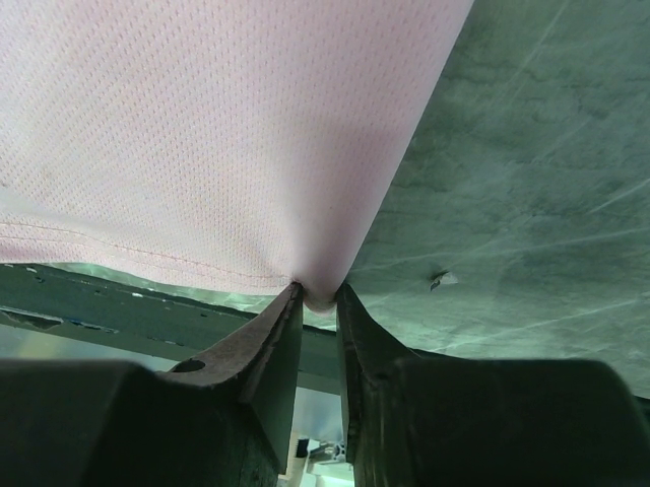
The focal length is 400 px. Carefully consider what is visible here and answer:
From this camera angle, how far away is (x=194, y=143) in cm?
8.9

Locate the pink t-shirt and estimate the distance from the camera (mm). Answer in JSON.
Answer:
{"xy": [204, 133], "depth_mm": 86}

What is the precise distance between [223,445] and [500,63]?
0.08 meters

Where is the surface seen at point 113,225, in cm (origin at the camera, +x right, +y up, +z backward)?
(-6.7, 0.5, -12.2)

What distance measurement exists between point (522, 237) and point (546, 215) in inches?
0.41

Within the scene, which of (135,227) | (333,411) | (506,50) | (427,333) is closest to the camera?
(506,50)

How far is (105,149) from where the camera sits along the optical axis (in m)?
0.09

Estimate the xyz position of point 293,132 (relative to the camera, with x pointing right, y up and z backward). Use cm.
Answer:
(-0.8, 2.2, -8.2)

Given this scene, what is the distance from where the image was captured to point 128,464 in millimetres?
39

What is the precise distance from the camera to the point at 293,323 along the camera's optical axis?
5.10 inches

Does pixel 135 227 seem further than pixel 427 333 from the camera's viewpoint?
No

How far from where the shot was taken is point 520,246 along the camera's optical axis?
0.11m

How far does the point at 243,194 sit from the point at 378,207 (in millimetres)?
35

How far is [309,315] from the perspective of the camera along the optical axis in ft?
0.59

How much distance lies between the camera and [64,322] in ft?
0.81

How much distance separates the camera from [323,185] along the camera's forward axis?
9.3cm

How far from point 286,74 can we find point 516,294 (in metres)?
0.10
